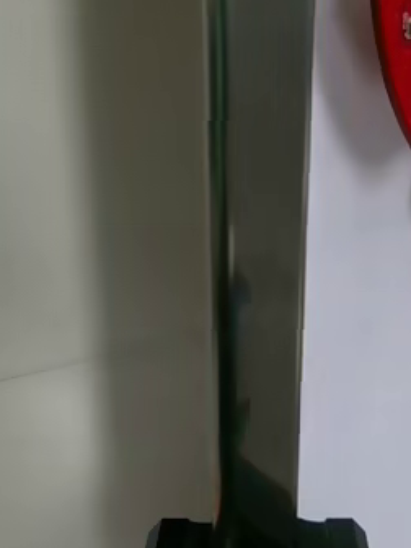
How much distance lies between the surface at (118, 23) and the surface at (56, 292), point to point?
0.047 m.
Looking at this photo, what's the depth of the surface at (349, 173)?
0.129 m.
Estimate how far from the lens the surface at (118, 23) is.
0.101 m.
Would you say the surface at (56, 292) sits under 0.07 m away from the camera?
No.
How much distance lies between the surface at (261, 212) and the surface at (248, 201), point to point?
0.002 m.
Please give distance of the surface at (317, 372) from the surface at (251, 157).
0.083 m.
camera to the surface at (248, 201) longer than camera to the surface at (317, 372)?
No.
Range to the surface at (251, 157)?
0.075 m.
